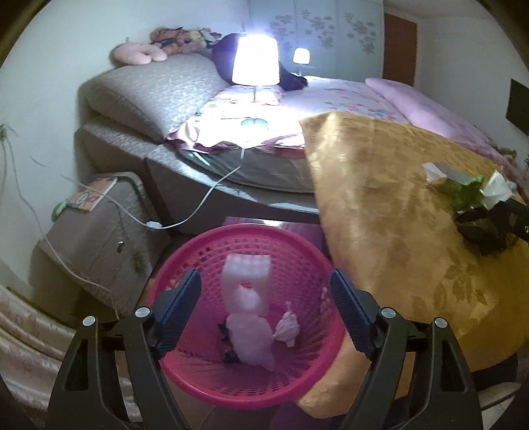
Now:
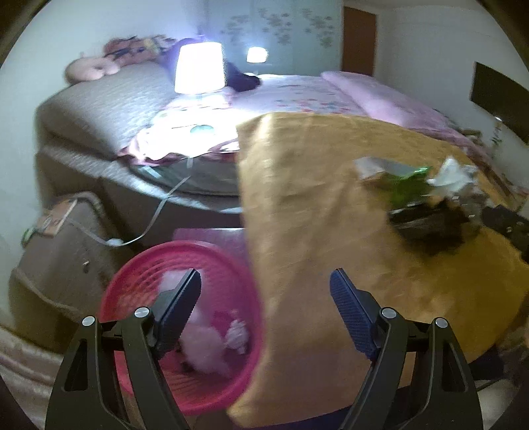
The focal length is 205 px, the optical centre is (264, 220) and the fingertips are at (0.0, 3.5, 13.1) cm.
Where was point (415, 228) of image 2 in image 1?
[477, 227]
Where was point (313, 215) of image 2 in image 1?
[394, 208]
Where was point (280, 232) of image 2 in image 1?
[370, 220]
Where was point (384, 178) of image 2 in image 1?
[445, 183]
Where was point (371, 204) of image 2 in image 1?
[436, 205]
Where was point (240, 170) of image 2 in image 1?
[310, 163]
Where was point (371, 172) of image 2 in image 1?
[435, 177]
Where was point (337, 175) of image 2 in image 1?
[407, 176]
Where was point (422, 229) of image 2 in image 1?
[483, 228]
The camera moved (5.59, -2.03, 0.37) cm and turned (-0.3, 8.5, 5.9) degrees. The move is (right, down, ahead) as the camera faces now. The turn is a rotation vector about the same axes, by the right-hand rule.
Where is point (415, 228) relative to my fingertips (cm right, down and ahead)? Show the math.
Same point in image 1: (477, 227)
Lens distortion: too large to triangulate
Depth ~ 13.8 cm
Right of the camera ~ 12.7 cm
Down from the camera ~ 0.7 cm
Offset = (right, down, depth) - fingertips = (12.7, 0.7, 13.8) - (0.0, 3.5, 13.1) = (12.7, -2.8, 0.7) cm
Is that point where the fingertips would close? no
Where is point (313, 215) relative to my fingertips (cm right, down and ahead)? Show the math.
Same point in image 1: (394, 208)
Lens distortion: too large to triangulate
Depth ~ 19.1 cm
Right of the camera = (x - centre x) * depth / focal length = (313 - 264) * 19.1 / 205 = 4.6 cm
Down from the camera = (y - centre y) * depth / focal length = (215 - 220) * 19.1 / 205 = -0.5 cm
Offset = (right, down, depth) - fingertips = (4.6, -0.5, 19.1) - (0.0, 3.5, 13.1) = (4.6, -4.0, 6.0) cm
Is that point where the fingertips would close? no
